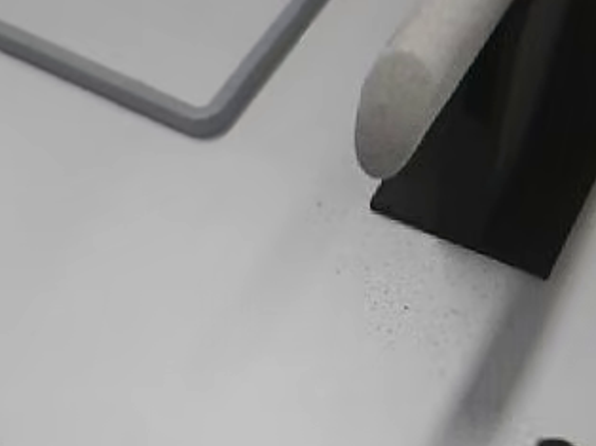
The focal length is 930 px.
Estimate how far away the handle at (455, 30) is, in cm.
25.0
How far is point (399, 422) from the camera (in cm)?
34.4
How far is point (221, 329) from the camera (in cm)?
36.7
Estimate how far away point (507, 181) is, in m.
0.369
